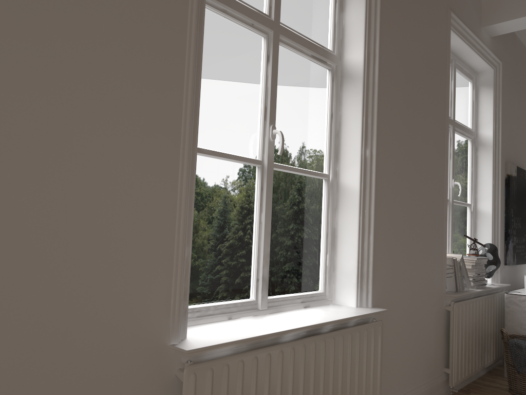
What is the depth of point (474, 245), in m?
3.494
